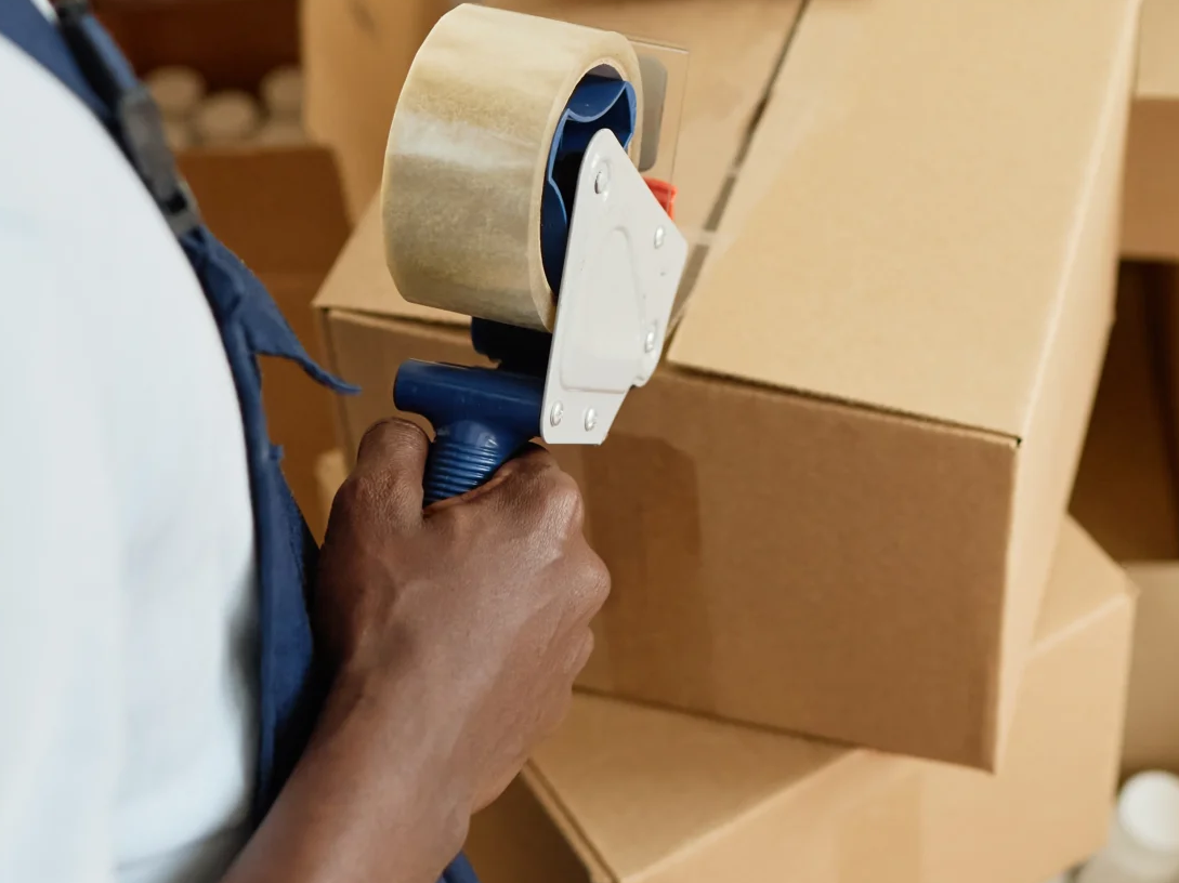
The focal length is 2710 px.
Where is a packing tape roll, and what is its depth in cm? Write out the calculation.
Location: (484, 159)
Opposite edges: (445, 308), (518, 15)
Span in pixels = sqrt((518 - 445)**2 + (308 - 15)**2) = 302 px
Physical span ~ 10.6 cm
Depth = focal length * physical span / span in pixels = 2710 * 10.6 / 302 = 95.1 cm
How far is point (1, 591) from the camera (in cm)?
77.2
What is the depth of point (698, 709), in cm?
130.7
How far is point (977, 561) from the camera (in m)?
1.18
